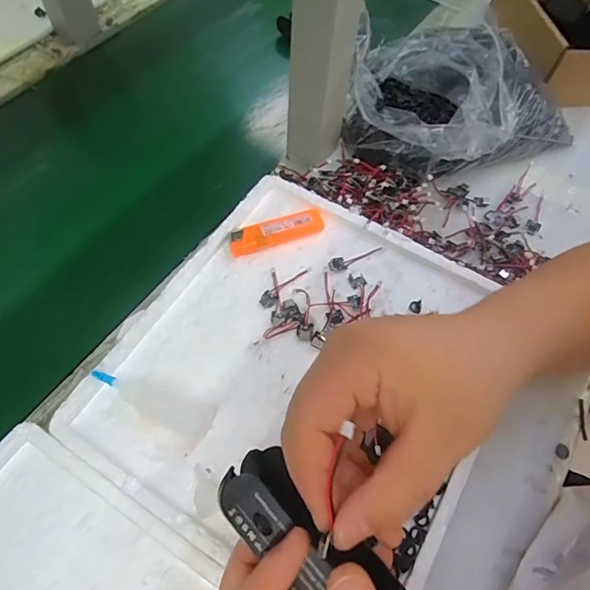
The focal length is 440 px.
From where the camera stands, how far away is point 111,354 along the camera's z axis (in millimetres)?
317

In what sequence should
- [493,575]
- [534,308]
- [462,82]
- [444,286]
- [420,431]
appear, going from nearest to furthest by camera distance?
1. [420,431]
2. [534,308]
3. [493,575]
4. [444,286]
5. [462,82]

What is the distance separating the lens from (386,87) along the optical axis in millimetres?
455

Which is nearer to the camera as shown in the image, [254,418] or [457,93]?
[254,418]

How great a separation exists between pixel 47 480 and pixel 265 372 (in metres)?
0.154

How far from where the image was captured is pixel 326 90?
15.01 inches

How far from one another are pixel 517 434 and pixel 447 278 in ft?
0.414

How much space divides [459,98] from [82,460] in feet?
1.405

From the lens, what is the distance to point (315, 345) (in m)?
0.332

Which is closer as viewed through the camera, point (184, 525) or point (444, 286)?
point (184, 525)

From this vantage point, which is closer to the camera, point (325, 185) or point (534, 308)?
point (534, 308)

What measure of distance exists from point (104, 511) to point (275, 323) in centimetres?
16.6

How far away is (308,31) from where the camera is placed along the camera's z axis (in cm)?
33.9

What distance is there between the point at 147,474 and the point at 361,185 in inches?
11.97

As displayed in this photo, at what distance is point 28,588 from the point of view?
9.95 inches

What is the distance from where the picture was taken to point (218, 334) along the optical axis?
13.11 inches

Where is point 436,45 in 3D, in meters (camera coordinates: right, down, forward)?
(0.142, -0.250, 0.447)

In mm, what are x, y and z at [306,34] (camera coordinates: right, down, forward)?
(9, -201, 341)

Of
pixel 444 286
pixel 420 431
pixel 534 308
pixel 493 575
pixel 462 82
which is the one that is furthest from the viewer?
pixel 462 82

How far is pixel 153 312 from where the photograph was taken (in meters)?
0.335

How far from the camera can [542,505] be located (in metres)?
0.299

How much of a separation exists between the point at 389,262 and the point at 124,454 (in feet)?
0.804

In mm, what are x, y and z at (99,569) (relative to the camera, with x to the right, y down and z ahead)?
(-115, 162, 258)
